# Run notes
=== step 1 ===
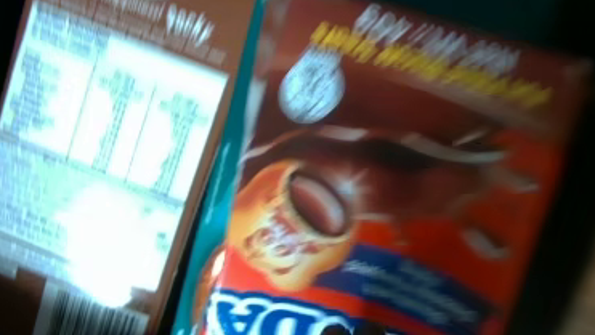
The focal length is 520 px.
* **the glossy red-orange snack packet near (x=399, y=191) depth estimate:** 0.09 metres.
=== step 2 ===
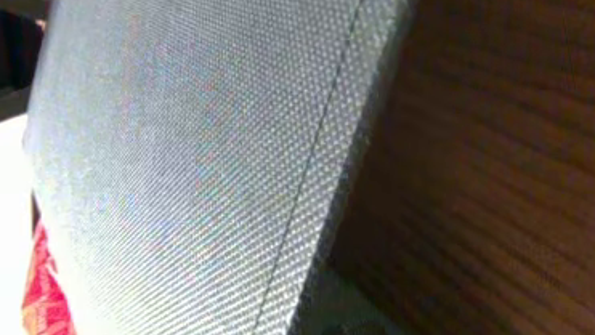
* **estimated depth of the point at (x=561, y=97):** 0.11 metres.
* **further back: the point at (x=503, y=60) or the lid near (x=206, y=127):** The point at (x=503, y=60).
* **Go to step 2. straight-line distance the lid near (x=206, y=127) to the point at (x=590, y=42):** 0.08 metres.
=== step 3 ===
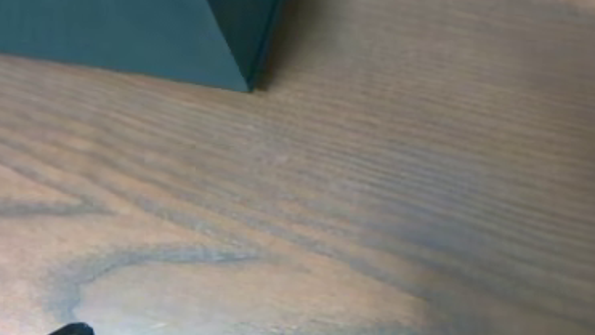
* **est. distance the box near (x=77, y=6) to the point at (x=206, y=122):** 0.08 metres.
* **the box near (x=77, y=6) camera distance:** 0.23 metres.
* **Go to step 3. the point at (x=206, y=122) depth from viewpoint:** 0.28 metres.
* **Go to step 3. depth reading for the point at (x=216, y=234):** 0.25 metres.
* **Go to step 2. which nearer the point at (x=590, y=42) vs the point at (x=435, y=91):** The point at (x=590, y=42).
